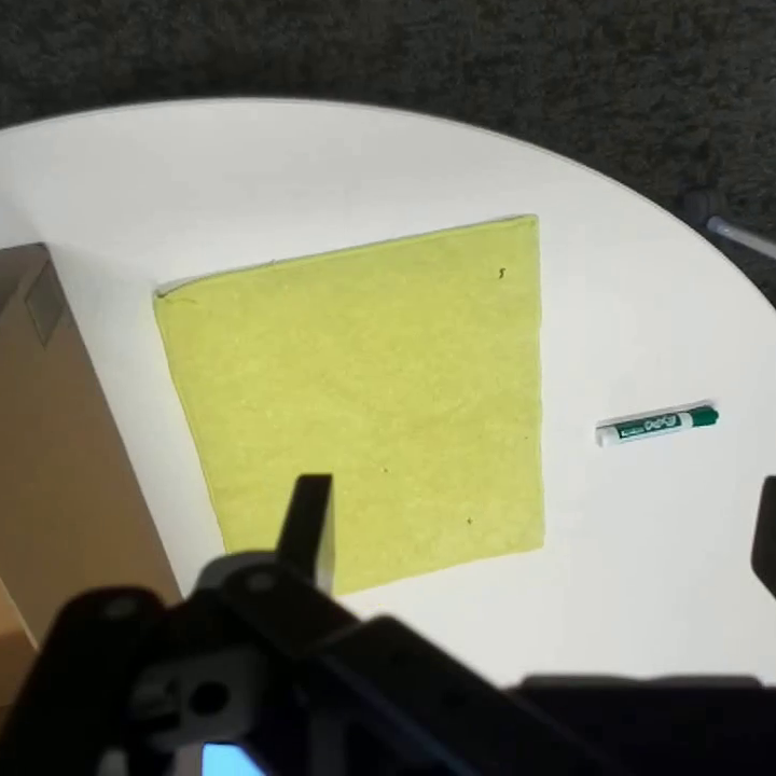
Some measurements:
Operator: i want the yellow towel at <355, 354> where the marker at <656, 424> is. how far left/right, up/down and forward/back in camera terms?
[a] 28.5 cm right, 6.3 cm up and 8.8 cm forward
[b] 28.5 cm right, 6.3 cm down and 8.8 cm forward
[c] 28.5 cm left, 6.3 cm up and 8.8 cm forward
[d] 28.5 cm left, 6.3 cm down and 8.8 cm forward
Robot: b
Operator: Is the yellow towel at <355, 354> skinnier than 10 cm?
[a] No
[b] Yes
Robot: a
